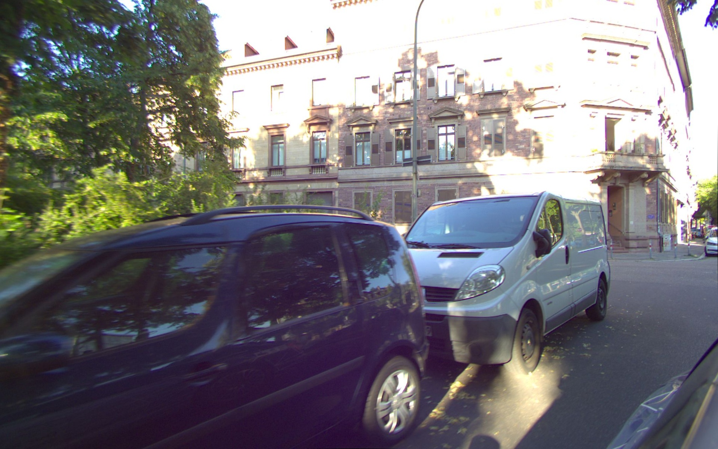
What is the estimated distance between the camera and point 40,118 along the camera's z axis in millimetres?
9665

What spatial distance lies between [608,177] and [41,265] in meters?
25.4

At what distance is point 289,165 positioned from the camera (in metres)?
26.9

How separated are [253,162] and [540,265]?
26137 mm

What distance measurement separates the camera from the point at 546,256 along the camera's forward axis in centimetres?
424

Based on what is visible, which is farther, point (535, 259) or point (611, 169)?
point (611, 169)

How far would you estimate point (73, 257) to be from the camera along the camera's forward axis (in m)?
1.65

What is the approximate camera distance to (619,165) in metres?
20.3

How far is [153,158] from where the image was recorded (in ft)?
62.1

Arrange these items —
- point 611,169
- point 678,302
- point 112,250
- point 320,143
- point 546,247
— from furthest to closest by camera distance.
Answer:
point 320,143
point 611,169
point 678,302
point 546,247
point 112,250

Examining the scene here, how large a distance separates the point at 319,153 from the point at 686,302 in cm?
2216

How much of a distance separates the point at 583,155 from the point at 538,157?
7.96 ft

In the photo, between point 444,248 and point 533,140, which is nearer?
point 444,248

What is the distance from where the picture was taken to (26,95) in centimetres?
539

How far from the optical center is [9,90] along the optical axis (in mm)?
5045

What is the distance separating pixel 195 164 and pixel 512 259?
8.48m

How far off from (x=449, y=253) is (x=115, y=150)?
438 inches

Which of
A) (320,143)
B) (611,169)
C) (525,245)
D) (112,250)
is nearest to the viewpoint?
(112,250)

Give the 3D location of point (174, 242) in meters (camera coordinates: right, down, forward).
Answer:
(-0.91, 0.11, 1.87)

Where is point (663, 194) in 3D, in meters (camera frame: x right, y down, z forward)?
(18.83, -1.52, 22.61)

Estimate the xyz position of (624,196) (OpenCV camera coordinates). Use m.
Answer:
(16.17, -1.37, 22.18)

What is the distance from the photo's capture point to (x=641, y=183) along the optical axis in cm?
2219

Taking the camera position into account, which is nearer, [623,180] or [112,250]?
[112,250]
